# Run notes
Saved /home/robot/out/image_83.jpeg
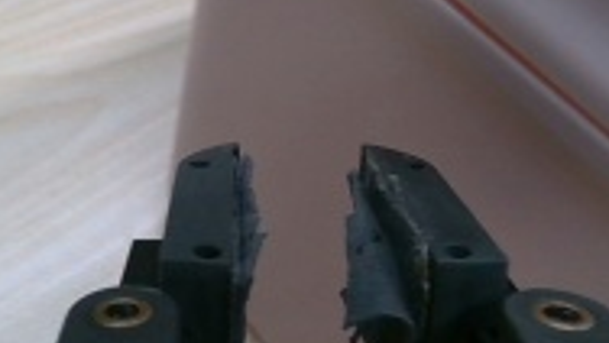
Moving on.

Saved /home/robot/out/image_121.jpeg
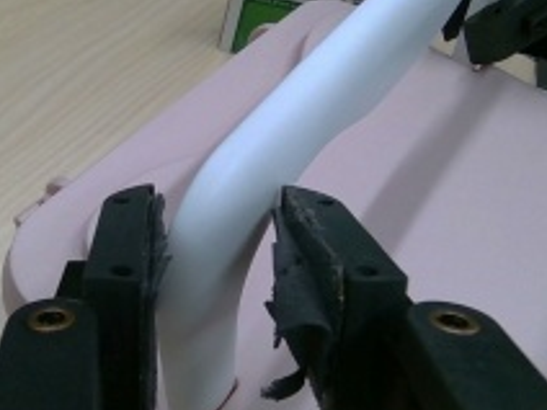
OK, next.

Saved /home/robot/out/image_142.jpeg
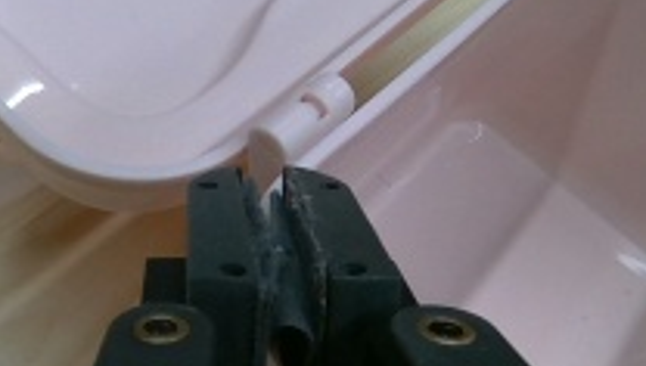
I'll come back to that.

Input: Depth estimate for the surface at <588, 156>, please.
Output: The depth is 29.9 centimeters.
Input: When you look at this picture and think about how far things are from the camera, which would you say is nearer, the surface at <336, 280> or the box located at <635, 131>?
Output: Going with the surface at <336, 280>.
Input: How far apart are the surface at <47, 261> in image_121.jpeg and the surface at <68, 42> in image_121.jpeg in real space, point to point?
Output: Roughly 31.7 centimeters.
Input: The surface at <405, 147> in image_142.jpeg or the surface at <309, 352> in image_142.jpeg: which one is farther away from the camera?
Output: The more distant is the surface at <405, 147> in image_142.jpeg.
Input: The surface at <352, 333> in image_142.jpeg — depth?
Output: Around 8.1 centimeters.
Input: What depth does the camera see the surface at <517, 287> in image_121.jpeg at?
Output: 20.2 centimeters.
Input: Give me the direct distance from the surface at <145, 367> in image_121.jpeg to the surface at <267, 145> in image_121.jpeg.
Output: That's roughly 4.4 centimeters.
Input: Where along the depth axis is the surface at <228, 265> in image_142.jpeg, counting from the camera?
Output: 8.3 centimeters or so.
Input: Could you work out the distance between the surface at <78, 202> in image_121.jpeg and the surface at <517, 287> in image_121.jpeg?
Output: I get 14.9 centimeters.
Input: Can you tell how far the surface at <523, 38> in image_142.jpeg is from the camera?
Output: Around 26.8 centimeters.
